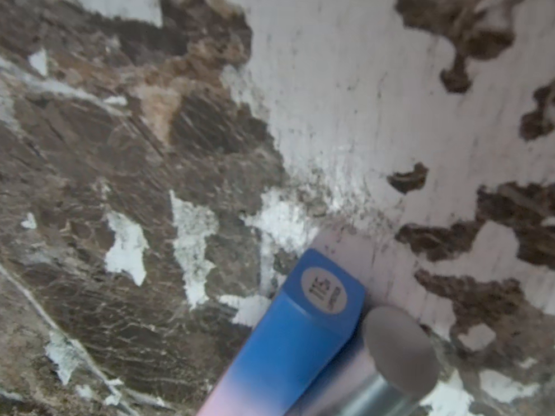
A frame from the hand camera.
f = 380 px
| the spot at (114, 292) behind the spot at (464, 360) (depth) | 46 millimeters |
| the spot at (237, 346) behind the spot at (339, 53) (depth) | 50 millimeters |
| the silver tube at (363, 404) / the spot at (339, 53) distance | 74 millimeters |
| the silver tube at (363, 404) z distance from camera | 86 millimeters |
